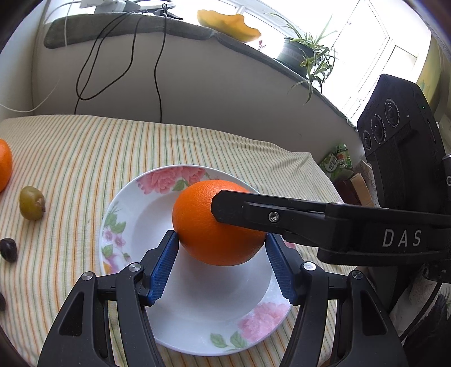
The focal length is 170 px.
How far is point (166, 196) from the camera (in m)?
0.164
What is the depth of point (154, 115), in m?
0.395
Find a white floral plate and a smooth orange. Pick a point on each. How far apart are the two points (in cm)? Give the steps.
White floral plate: pixel (210, 310), depth ≈ 11.1 cm
Smooth orange: pixel (213, 242), depth ≈ 10.4 cm
Offset across the image ≈ 6.2 cm
Depth offset = 11.1 - 10.4 = 0.7 cm
Straight-line distance = √(offset across the image² + depth offset²) = √(6.2² + 0.7²) = 6.2 cm
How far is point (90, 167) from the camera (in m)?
0.160
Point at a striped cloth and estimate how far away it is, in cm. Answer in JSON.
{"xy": [79, 159], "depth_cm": 15.8}
